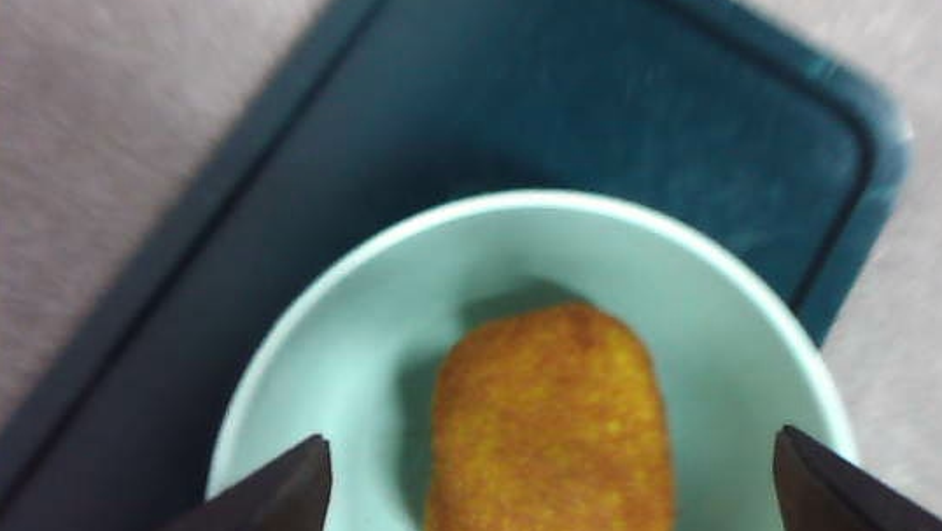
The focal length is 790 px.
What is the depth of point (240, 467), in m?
0.148
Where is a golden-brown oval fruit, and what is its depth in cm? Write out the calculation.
Pixel: (548, 470)
Edge pixels: (431, 471), (673, 471)
Size in pixels = 673 - 431 = 242 px
Actual size ≈ 5.1 cm
Distance from the camera = focal length · actual size / size in pixels = 790 · 5.1 / 242 = 16.6 cm
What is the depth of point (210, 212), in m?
0.209
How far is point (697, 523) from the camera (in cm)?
18.7
